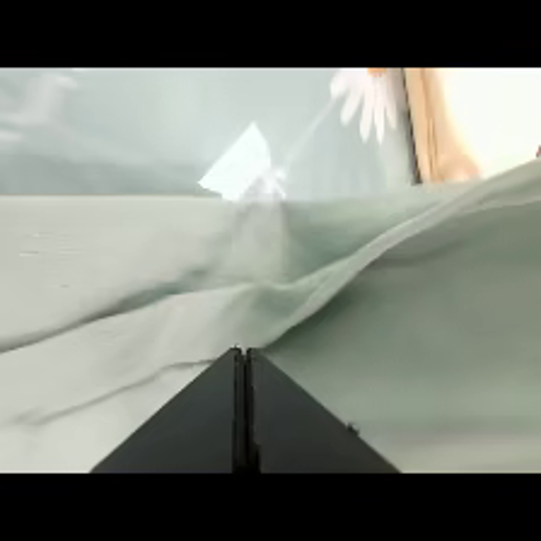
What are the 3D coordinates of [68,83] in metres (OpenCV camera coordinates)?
(-0.077, -0.083, 0.244)

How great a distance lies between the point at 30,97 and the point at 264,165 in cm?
15.1

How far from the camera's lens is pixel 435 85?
0.470 metres

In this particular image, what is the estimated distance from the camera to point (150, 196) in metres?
0.287

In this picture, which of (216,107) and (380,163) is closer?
(216,107)

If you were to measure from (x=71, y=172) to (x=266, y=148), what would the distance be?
5.20 inches

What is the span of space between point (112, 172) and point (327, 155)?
17.5 cm

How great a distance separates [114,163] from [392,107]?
259 mm

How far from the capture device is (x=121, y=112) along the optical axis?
266 millimetres

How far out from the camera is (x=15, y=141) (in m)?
0.233

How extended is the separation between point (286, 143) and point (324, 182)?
2.01 inches

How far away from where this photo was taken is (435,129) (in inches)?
19.07

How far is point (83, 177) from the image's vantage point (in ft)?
0.850

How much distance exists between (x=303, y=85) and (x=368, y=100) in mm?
79

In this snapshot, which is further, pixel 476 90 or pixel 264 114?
pixel 476 90

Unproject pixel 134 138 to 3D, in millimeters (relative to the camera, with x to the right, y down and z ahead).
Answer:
(-56, -67, 274)

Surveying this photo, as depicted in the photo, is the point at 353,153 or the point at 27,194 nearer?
the point at 27,194

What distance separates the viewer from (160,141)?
28.6cm

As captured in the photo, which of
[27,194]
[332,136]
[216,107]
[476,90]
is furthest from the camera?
[476,90]

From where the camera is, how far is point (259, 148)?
34.3 centimetres

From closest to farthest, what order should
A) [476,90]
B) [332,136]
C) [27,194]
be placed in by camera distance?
[27,194]
[332,136]
[476,90]

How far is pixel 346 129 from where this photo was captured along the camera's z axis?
15.99 inches

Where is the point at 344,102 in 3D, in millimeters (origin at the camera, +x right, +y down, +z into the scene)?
(63, -122, 399)
